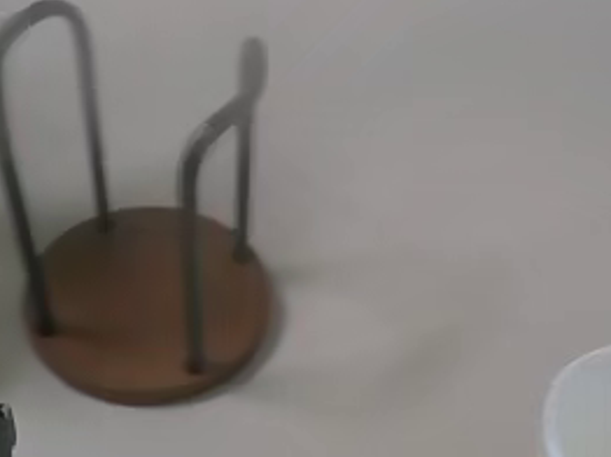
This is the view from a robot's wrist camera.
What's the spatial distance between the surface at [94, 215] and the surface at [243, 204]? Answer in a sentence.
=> Taking depth into account, the surface at [94, 215] and the surface at [243, 204] are 6.7cm apart.
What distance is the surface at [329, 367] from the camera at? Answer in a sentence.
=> In camera coordinates, the surface at [329, 367] has a depth of 37.3cm.
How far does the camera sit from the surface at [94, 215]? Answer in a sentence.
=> The z-distance from the camera to the surface at [94, 215] is 41.0cm.
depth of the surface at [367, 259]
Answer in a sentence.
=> The distance from the camera to the surface at [367, 259] is 41.6cm.
